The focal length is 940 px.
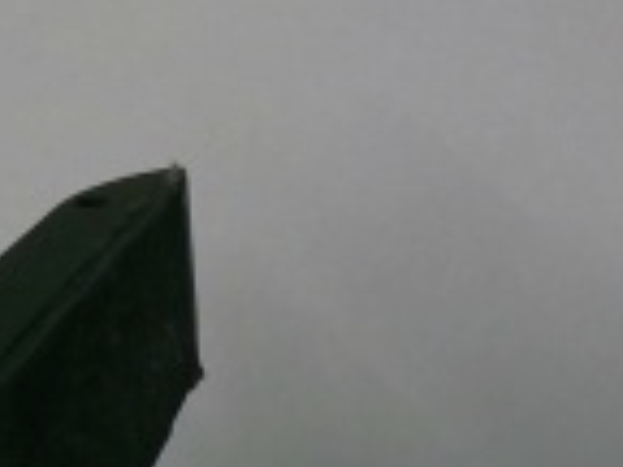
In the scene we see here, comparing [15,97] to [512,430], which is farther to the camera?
[15,97]

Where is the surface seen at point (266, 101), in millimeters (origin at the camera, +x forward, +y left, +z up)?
(154, 7, 21)

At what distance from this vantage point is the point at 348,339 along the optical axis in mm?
128

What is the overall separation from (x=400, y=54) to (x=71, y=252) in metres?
0.093

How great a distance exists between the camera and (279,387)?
0.125 meters

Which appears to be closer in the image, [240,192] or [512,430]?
[512,430]

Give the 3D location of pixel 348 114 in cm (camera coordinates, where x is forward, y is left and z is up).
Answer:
(15.0, -0.6, 1.9)

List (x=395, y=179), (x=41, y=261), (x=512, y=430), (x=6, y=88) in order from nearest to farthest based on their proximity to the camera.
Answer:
(x=41, y=261)
(x=512, y=430)
(x=395, y=179)
(x=6, y=88)

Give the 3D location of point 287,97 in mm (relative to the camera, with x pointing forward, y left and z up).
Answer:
(154, 3, 22)

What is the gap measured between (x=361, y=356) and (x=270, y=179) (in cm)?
3.3

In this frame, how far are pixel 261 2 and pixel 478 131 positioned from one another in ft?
0.160

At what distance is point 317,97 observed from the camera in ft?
0.503

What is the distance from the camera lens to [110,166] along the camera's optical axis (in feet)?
0.493

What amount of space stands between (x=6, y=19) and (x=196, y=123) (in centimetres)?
4.5

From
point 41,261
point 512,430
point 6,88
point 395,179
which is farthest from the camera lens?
point 6,88

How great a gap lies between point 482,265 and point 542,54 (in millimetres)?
44

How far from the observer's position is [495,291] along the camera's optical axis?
0.129m

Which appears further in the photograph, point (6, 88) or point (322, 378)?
point (6, 88)

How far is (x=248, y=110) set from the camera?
0.153 meters

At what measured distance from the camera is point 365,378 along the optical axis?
12.4cm

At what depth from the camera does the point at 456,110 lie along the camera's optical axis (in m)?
0.148

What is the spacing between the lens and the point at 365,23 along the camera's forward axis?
0.531ft
